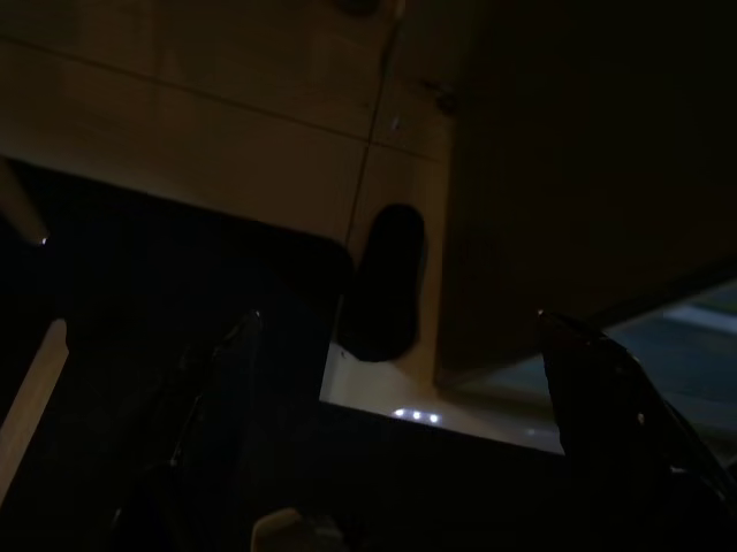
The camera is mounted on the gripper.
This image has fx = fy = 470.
Does point (x=358, y=390) appear deeper in the image than point (x=613, y=322)? True or false? True
Tell me how far into the scene point (x=198, y=424) sits, measured from the camera. I need it in centimeters. Roughly is fine. Tell me briefly. It's roughly 7cm from the lens.
Estimate the camera's range to point (x=279, y=377). I need it in centimeters. Roughly is fine. Tell me briefly. Approximately 59cm.
